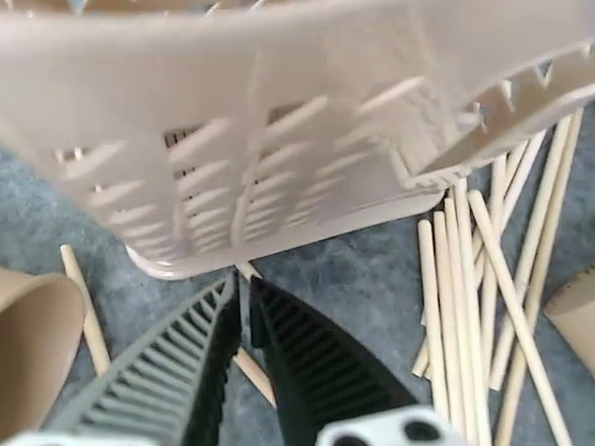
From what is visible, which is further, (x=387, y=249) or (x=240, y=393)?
(x=387, y=249)

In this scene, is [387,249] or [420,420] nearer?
[420,420]

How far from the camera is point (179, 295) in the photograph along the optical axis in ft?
0.63

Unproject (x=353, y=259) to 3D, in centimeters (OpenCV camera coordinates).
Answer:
(2.5, 1.6, 20.6)

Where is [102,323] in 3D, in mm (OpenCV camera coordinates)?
(-79, 41, 185)

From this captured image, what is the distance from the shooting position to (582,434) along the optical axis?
203 mm

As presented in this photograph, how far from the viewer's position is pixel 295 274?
0.658 feet

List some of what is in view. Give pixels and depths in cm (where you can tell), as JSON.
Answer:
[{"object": "basket", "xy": [274, 137]}, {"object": "chopstick", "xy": [258, 376], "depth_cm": 18.4}]

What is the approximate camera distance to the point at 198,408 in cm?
8.3

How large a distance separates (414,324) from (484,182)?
7.8 centimetres

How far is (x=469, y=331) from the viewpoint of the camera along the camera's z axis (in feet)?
0.65

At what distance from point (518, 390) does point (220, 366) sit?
156 mm

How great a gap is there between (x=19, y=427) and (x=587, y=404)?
0.780 ft

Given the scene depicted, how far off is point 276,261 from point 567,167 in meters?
0.15

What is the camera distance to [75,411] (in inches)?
3.12

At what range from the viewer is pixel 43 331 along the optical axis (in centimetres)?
17.6

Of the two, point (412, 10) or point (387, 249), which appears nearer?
point (412, 10)

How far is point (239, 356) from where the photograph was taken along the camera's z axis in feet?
0.61
